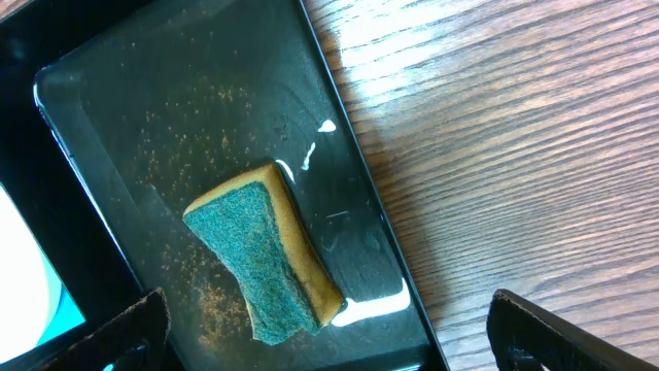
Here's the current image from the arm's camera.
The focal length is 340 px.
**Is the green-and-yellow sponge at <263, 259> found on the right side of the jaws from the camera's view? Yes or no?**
No.

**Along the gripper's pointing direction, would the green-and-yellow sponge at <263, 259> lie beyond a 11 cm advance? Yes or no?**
No.

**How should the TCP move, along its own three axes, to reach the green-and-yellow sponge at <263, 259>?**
3.4 cm to the left; 3.8 cm down; 7.2 cm forward.

